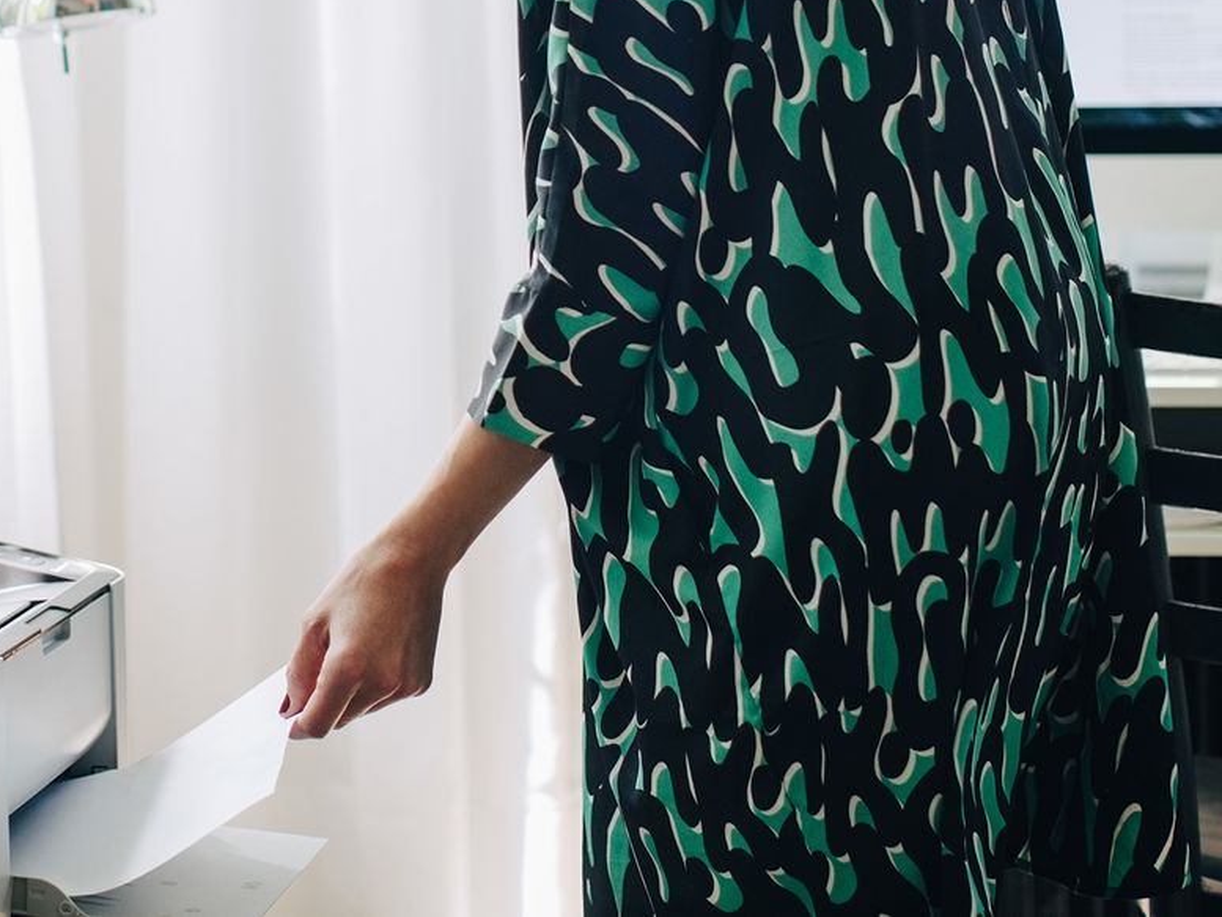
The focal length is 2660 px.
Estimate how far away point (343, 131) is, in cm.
275.3
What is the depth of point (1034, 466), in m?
1.641
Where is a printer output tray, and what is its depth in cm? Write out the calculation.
Position in the image: (187, 881)
Opposite edges: (14, 911), (316, 851)
Size in the image = sqrt((316 - 14)^2 + (911 - 851)^2) = 308 px
True size ≈ 22.7 cm
Depth = focal length * true size / size in the image = 2660 * 22.7 / 308 = 196.0 cm
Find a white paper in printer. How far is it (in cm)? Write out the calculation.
Position in the image: (154, 801)
Opposite edges: (14, 872), (290, 725)
Size in the image = sqrt((290 - 14)^2 + (872 - 725)^2) = 313 px
True size ≈ 22.4 cm
Depth = focal length * true size / size in the image = 2660 * 22.4 / 313 = 190.4 cm
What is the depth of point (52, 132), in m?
2.786
